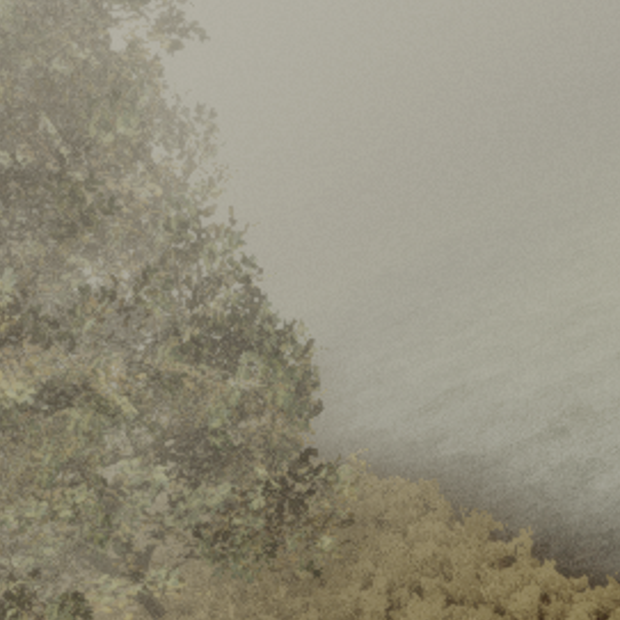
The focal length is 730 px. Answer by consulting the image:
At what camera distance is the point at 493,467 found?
52.0 ft

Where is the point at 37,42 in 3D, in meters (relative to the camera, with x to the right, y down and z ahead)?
(-3.61, -3.36, 10.54)

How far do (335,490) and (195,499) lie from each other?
2.64m

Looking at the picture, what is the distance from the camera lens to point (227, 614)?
523 inches

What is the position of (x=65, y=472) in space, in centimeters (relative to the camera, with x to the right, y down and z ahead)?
(-372, 250, 1074)

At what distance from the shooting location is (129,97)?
471 inches

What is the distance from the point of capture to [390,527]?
15059mm

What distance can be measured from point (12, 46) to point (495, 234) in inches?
1313

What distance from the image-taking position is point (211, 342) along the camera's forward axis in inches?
478

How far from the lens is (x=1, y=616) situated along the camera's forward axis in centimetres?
870

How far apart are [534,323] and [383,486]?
10448 millimetres

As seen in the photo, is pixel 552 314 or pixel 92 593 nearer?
pixel 92 593

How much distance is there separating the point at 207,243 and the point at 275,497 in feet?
16.2

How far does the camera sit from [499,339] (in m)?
24.4

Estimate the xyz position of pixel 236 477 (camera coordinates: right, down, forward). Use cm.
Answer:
(-143, 330, 1379)

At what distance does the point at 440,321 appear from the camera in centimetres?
2942

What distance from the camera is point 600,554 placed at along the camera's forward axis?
37.5ft
